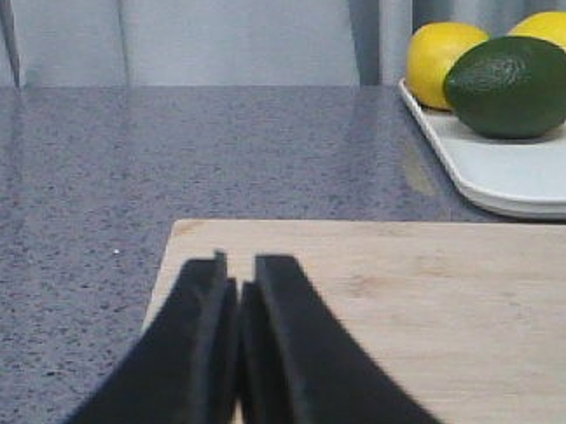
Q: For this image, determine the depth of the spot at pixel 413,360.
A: 29.5 centimetres
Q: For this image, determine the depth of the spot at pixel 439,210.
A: 45.7 centimetres
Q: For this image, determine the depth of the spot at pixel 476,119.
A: 54.6 centimetres
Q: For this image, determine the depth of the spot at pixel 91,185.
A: 48.8 centimetres
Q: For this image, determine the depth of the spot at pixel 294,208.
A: 45.8 centimetres
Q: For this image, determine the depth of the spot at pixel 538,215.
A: 44.1 centimetres
